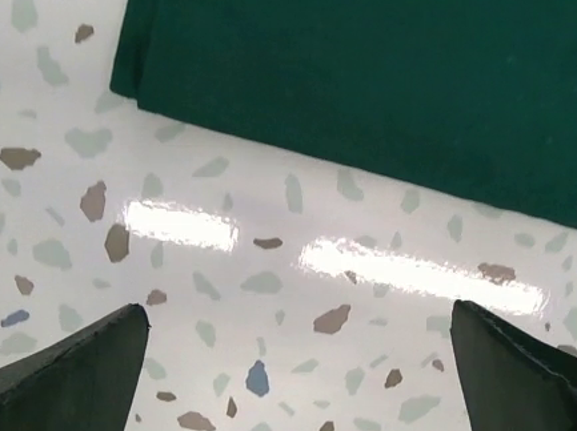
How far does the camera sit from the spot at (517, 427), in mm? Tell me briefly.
The range from the camera to the spot at (517, 427) is 96 mm.
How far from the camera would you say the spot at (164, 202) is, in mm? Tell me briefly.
The spot at (164, 202) has a depth from the camera of 259 mm.
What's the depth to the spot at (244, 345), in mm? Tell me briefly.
The camera sees the spot at (244, 345) at a depth of 277 mm.
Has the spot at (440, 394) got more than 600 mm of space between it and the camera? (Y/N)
N
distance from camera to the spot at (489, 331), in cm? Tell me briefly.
From the viewpoint of this photo, the spot at (489, 331) is 11.3 cm away.
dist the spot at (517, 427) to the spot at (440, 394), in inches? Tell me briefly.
The straight-line distance between the spot at (517, 427) and the spot at (440, 394) is 7.7 in.
